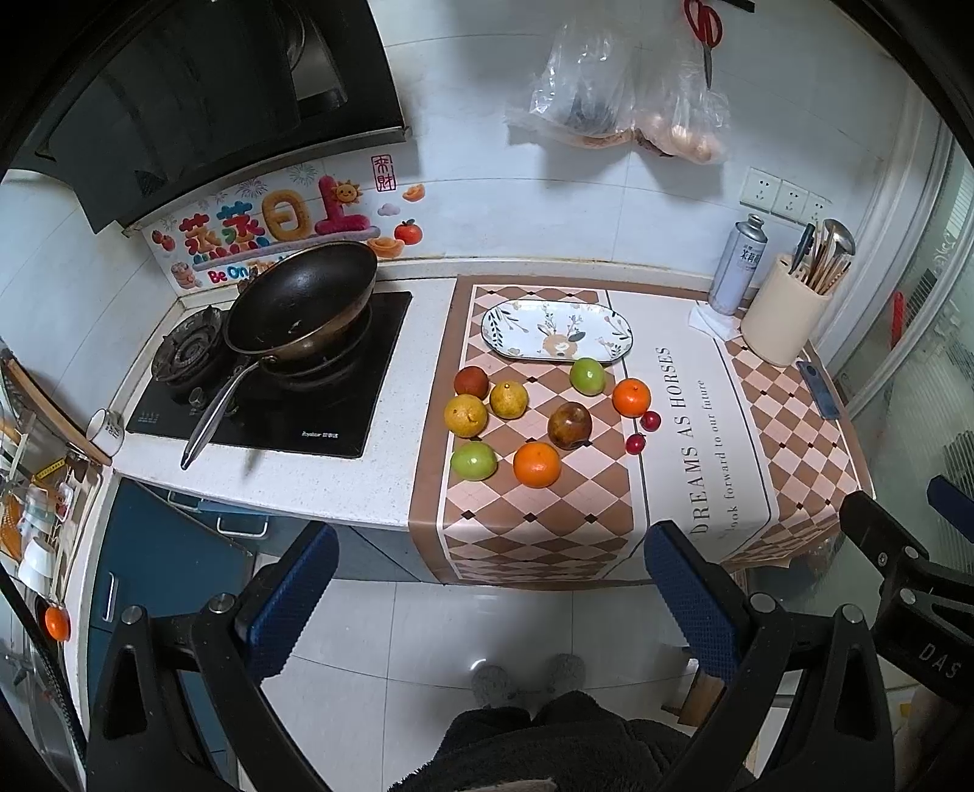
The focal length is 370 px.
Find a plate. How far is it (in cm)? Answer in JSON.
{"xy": [515, 328], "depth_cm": 69.5}
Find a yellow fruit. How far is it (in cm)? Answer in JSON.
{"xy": [464, 413], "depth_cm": 53.4}
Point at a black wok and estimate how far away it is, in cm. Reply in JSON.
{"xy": [302, 303], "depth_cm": 68.2}
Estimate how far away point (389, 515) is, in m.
0.50
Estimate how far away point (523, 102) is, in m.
0.48
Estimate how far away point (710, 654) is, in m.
0.07
